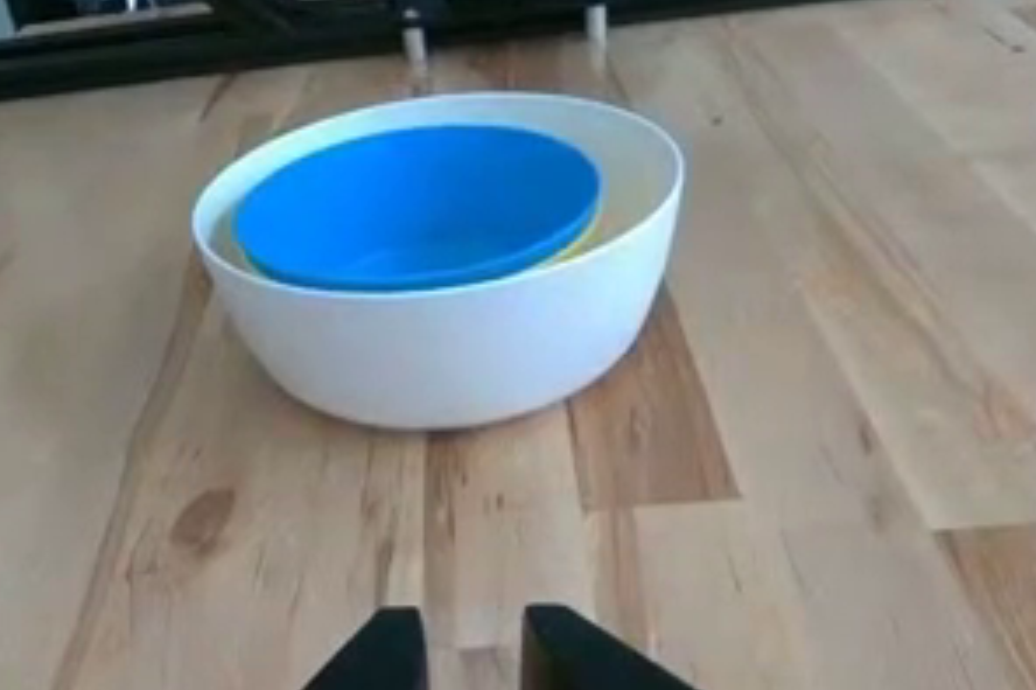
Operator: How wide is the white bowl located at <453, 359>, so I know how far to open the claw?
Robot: About 135 mm.
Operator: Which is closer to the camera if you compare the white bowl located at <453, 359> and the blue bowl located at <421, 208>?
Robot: The white bowl.
